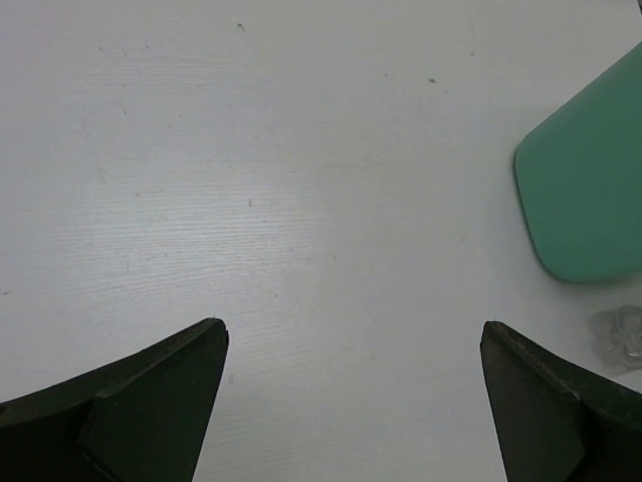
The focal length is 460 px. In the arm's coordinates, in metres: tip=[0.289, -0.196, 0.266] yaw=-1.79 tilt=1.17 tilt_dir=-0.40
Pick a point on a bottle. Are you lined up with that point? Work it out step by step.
Bottle: at (636, 337)
Spot straight below the gripper: (241, 369)
Gap right in the image ~ 0.381 m
Gap up in the image ~ 0.036 m
Image right, in the arm's axes = (cos(yaw), sin(yaw)) = (cos(-1.79), sin(-1.79)) = (-0.217, -0.976)
Image up, in the arm's axes = (-sin(yaw), cos(yaw)) = (0.976, -0.217)
Move = gap right * image right + gap up * image up = 0.381 * (-0.217, -0.976) + 0.036 * (0.976, -0.217) = (-0.048, -0.380) m
Target = tip + move = (0.289, -0.196) + (-0.048, -0.380) = (0.241, -0.576) m
Length of the move = sqrt((-0.048)**2 + (-0.380)**2) = 0.383 m
Lined up (within 0.02 m)? 0.383 >= 0.02, so no
